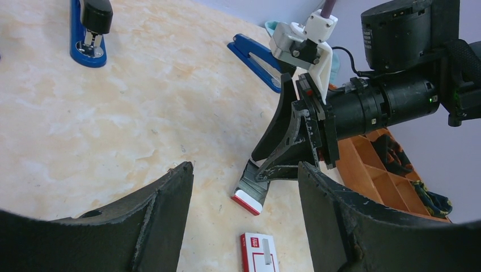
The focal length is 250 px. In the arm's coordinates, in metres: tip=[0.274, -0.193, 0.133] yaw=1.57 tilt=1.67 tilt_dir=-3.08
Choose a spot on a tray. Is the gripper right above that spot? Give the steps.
Tray: at (253, 190)
Going straight down, the gripper lands at: (172, 241)
Gap right in the image ≈ 0.084 m
Gap up in the image ≈ 0.080 m
Image right, in the arm's axes = (cos(yaw), sin(yaw)) = (cos(1.57), sin(1.57)) = (0.001, 1.000)
Image up, in the arm's axes = (-sin(yaw), cos(yaw)) = (-1.000, 0.001)
Move = gap right * image right + gap up * image up = 0.084 * (0.001, 1.000) + 0.080 * (-1.000, 0.001) = (-0.080, 0.084) m
Goal = tip + move = (0.274, -0.193) + (-0.080, 0.084) = (0.194, -0.109) m
Length of the move = sqrt((-0.080)^2 + 0.084^2) = 0.116 m
Lined up (within 0.02 m)? 0.116 >= 0.02, so no
